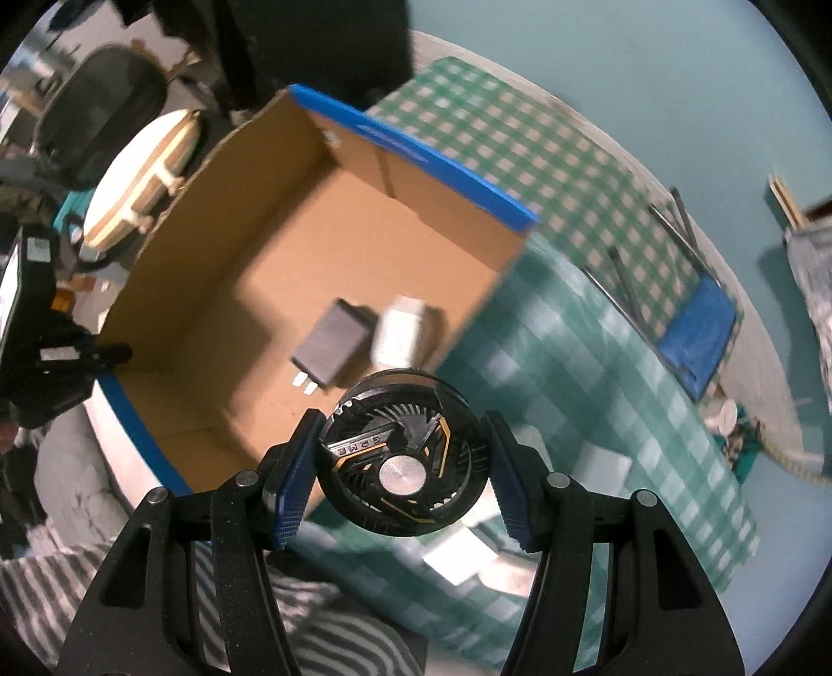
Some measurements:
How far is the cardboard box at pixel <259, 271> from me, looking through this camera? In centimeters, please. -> 29cm
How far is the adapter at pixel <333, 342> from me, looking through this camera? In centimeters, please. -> 23cm
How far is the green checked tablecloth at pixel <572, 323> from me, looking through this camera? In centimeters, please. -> 26cm
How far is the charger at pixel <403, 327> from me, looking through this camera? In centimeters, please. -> 22cm
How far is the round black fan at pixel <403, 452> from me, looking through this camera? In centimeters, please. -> 10cm
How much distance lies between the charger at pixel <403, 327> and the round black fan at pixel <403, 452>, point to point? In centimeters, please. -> 13cm
